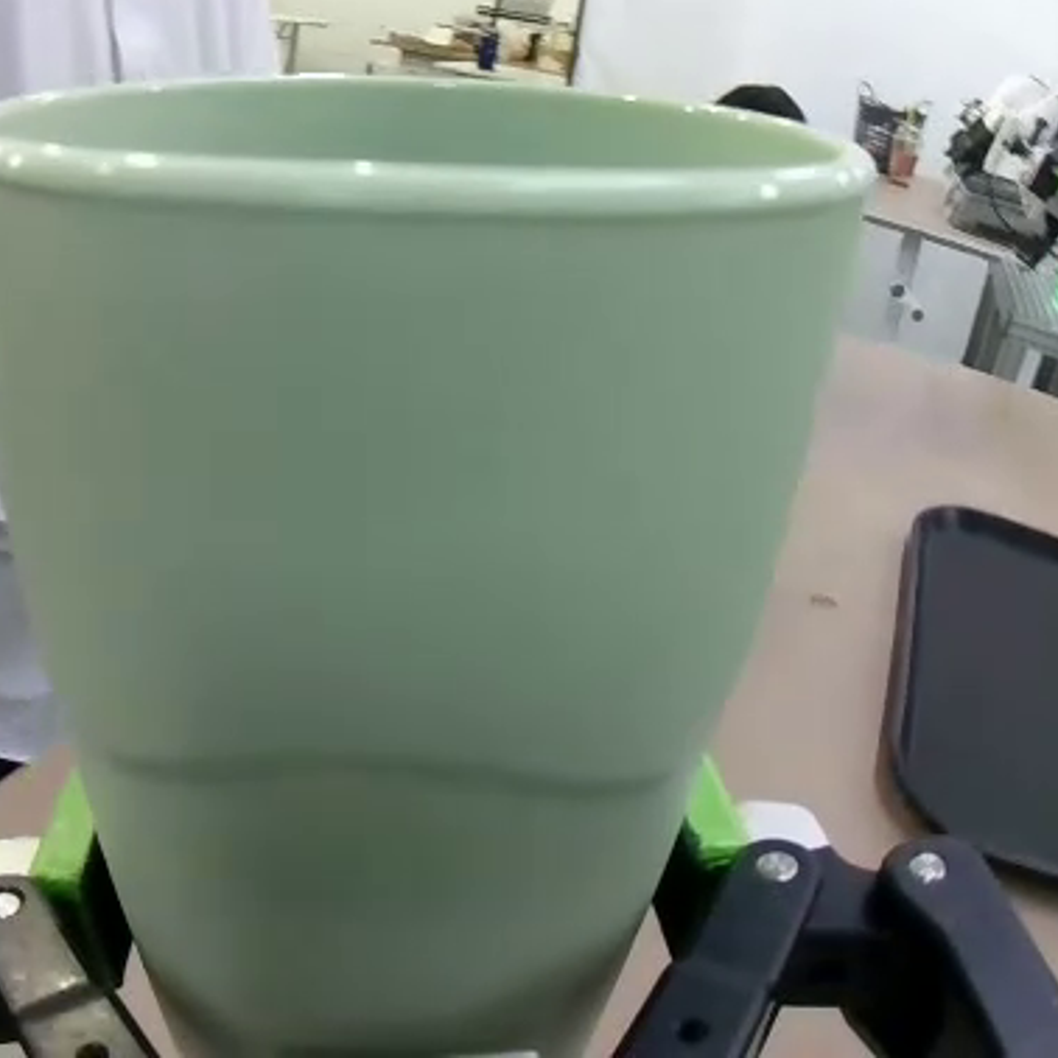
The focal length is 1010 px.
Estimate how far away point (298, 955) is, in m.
0.08
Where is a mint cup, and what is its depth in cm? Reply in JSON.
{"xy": [401, 387], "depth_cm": 5.6}
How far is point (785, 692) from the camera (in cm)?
43.5
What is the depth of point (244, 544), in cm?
6.2
